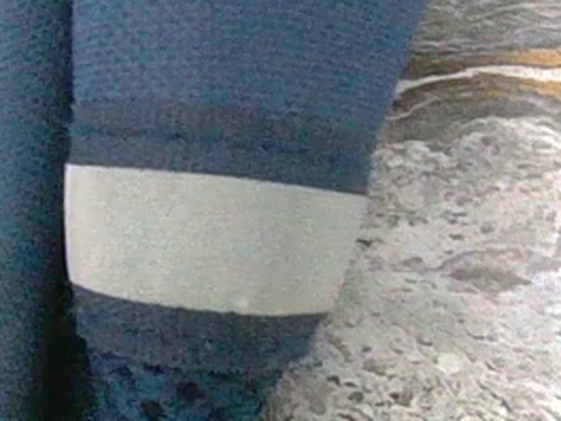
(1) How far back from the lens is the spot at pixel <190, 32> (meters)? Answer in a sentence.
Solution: The camera is separated from the spot at pixel <190, 32> by 0.062 m.
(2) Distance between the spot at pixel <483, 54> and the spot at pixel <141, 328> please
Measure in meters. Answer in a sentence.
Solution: The distance separating the spot at pixel <483, 54> and the spot at pixel <141, 328> is roughly 0.079 m.
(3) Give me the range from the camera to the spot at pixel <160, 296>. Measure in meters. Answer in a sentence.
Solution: The distance from the camera to the spot at pixel <160, 296> is 0.066 m.
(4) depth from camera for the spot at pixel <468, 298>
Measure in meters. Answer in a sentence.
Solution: The spot at pixel <468, 298> lies at roughly 0.125 m from the camera.
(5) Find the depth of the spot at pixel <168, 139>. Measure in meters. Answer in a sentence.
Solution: Relative to the camera, the spot at pixel <168, 139> sits at a depth of 0.064 m.
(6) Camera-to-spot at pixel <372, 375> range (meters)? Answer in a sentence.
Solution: The range from the camera to the spot at pixel <372, 375> is 0.128 m.
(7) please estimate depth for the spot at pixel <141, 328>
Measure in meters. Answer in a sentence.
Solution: From the viewpoint of this photo, the spot at pixel <141, 328> is 0.067 m away.
